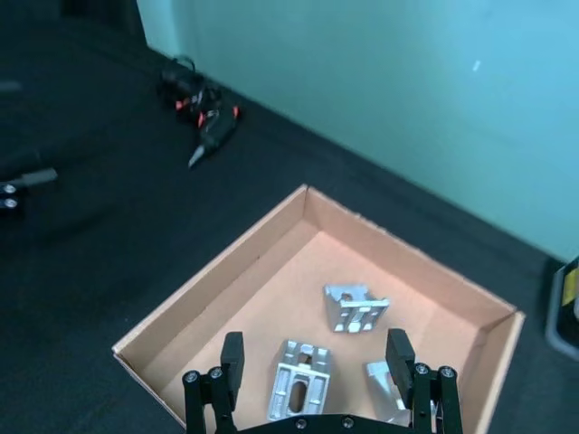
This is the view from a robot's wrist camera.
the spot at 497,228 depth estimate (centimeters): 37.0
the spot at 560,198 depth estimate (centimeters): 57.1
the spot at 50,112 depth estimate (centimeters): 42.7
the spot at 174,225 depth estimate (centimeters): 33.2
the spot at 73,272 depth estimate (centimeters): 28.9
